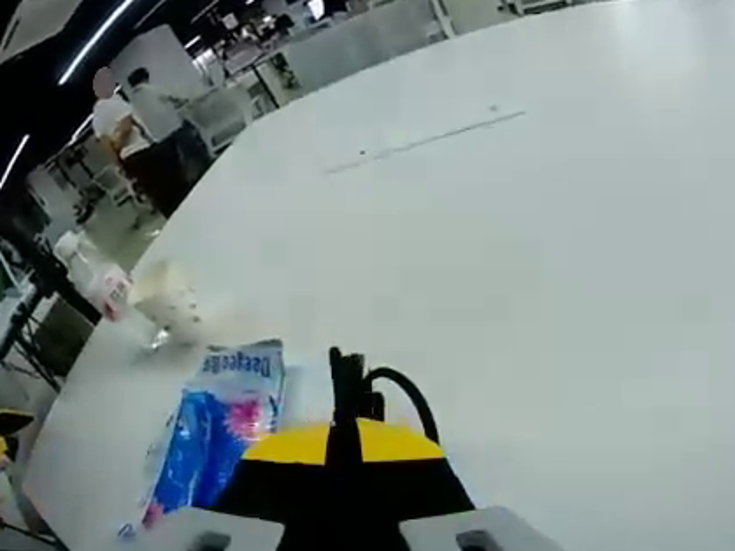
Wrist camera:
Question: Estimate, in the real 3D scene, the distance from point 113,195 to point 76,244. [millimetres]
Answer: 5065 millimetres.

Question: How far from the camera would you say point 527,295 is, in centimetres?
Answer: 24.1 centimetres.

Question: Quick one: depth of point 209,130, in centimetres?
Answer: 300.1 centimetres.

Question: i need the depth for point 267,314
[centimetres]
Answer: 35.2 centimetres.

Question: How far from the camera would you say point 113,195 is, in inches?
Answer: 163.2 inches.

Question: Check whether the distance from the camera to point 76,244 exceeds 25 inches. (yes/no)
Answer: No.

